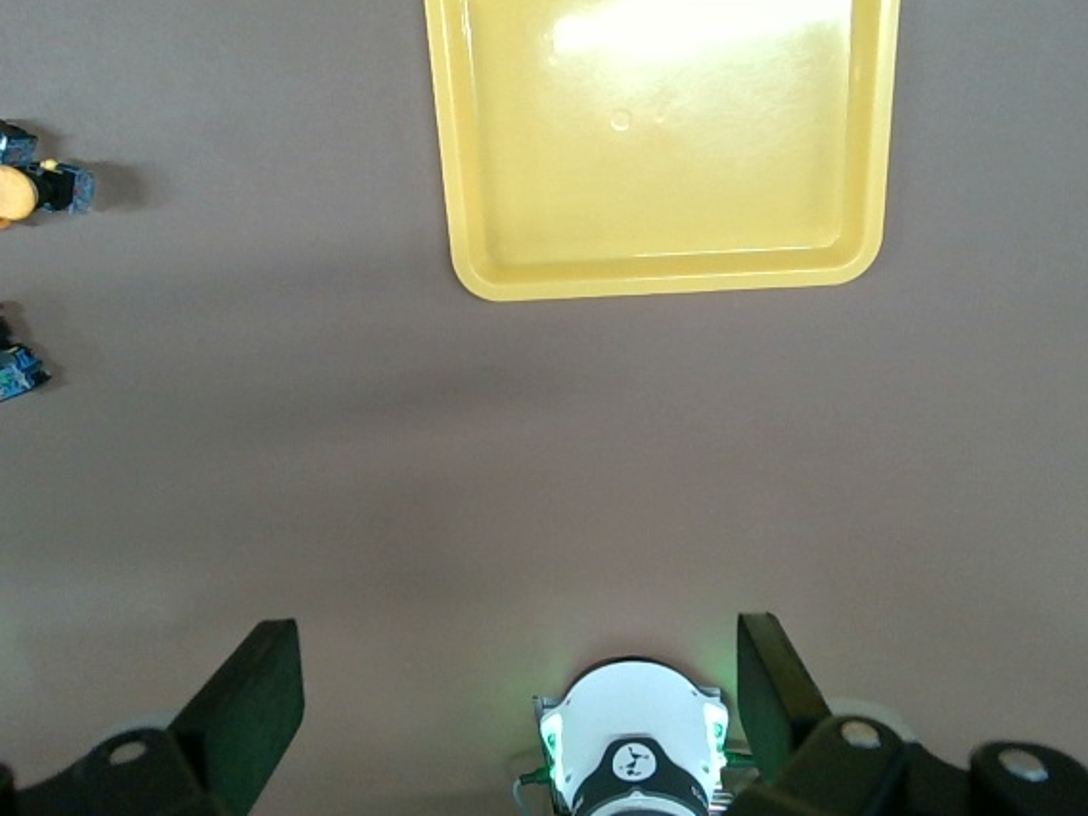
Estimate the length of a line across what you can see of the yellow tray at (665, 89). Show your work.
True size ≈ 33.4 cm
Edges: (437, 118), (892, 90)
Size in pixels = √((892 - 437)² + (118 - 90)²) = 456 px
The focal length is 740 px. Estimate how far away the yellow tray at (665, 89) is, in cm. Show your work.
Depth = focal length · true size / size in pixels = 740 · 33.4 / 456 = 54.2 cm
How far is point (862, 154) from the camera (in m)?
0.56
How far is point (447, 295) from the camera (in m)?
0.61
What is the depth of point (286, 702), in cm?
14.1
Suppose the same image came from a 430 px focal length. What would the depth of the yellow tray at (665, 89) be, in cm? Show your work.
Depth = focal length · true size / size in pixels = 430 · 33.4 / 456 = 31.5 cm
